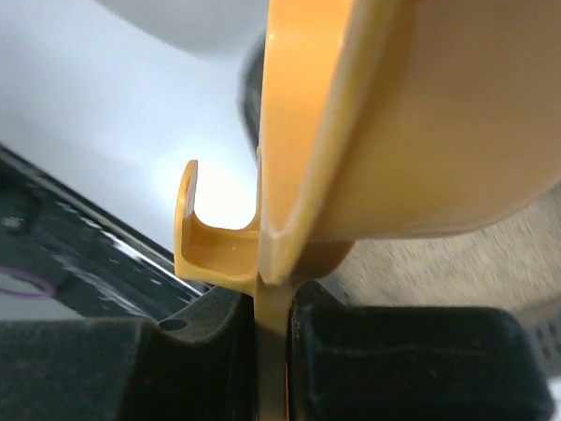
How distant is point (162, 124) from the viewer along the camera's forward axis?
0.380m

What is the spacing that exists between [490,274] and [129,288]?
0.386 meters

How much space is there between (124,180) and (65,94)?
10.7 cm

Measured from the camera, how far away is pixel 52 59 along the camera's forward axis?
15.08 inches

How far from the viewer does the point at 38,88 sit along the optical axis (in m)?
0.394

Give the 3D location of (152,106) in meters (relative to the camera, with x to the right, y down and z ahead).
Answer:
(-0.130, -0.106, 0.377)

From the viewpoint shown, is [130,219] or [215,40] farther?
[130,219]

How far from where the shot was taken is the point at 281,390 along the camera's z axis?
9.0 centimetres

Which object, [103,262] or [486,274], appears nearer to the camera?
[486,274]

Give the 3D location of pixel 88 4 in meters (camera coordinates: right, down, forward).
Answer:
(-0.189, -0.203, 0.363)

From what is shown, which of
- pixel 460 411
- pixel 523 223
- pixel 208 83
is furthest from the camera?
pixel 208 83

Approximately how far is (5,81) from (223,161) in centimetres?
25.4

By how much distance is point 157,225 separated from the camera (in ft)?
1.340

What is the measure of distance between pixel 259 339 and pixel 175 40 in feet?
1.127

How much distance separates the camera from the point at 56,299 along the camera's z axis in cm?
45.2

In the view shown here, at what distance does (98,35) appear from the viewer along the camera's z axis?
369 mm

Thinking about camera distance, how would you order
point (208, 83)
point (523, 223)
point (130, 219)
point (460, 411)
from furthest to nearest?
1. point (130, 219)
2. point (208, 83)
3. point (523, 223)
4. point (460, 411)

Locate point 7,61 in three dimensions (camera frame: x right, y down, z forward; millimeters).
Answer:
(-288, -158, 393)

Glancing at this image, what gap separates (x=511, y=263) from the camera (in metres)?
0.330

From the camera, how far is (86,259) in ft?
1.418

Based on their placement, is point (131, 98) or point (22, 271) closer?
point (131, 98)

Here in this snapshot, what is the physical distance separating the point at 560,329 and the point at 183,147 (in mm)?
400

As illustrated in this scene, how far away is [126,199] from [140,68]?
0.138 m
